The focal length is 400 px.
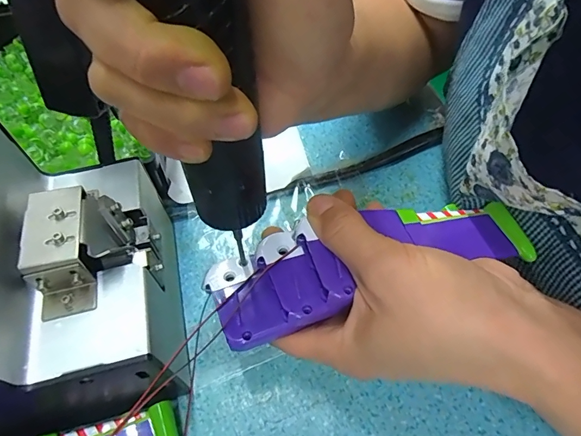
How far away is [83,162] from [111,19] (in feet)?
0.74

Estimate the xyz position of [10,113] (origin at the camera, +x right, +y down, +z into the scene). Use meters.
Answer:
(-0.244, -0.090, 0.351)

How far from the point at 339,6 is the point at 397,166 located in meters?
0.22

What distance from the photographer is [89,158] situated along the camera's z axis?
310 millimetres

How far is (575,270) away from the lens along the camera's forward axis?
0.19 meters

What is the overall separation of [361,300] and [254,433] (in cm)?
11.3

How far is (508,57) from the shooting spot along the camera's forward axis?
0.694 ft

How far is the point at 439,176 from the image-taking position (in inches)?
12.88

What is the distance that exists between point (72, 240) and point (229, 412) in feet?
0.44

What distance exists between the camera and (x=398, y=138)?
0.36 meters

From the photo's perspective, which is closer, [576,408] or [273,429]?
[576,408]

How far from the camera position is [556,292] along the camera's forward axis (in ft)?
0.65

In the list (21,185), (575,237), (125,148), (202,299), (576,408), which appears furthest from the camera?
(125,148)

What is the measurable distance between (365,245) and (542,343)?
0.246 ft

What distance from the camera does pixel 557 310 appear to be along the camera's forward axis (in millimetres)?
169

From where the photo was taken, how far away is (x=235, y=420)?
23.5cm

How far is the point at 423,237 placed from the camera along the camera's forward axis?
0.702 feet

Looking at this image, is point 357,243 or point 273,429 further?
point 273,429

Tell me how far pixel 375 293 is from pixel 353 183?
0.17 meters

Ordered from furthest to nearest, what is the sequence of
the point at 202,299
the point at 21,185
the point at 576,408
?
1. the point at 202,299
2. the point at 21,185
3. the point at 576,408

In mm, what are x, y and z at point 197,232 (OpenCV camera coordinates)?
(-71, 11, 308)

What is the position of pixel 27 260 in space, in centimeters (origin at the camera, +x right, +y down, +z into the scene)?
(-11.7, 1.9, 18.0)

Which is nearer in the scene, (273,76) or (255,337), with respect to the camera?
(273,76)
